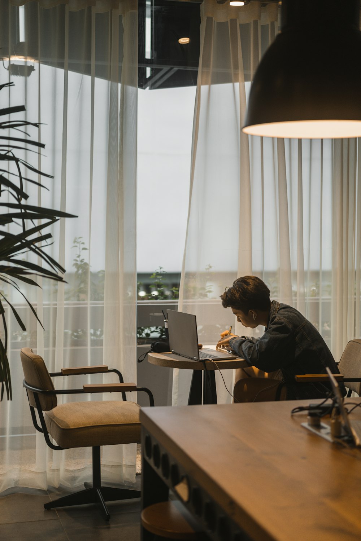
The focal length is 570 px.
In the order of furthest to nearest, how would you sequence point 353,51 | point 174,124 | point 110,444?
1. point 174,124
2. point 110,444
3. point 353,51

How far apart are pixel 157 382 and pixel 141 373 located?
15cm

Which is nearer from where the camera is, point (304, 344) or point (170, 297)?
point (304, 344)

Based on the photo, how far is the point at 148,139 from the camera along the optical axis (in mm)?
4332

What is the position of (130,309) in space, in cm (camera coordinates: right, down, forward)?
(-33, 26, 377)

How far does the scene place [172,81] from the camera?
14.0 ft

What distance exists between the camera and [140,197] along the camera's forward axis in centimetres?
433

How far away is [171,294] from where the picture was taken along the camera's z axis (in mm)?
4391

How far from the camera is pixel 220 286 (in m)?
4.00

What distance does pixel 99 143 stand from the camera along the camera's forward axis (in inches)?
148

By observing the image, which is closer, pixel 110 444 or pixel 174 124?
pixel 110 444

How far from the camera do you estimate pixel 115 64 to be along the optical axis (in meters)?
3.77

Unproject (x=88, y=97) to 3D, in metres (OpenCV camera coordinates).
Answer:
(-0.60, -1.13, 3.74)

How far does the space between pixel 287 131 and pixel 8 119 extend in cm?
222

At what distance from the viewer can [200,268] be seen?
3969 millimetres

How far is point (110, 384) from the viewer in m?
3.17

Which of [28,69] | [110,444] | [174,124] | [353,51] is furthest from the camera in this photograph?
[174,124]

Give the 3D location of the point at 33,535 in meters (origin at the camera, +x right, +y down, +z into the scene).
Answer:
(-0.76, 1.36, 2.94)

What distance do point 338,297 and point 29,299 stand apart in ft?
7.09

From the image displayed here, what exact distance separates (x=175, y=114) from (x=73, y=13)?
1.03m

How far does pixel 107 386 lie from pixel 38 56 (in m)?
2.13

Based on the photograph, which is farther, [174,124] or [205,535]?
[174,124]

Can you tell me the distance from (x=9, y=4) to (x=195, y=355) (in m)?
2.45
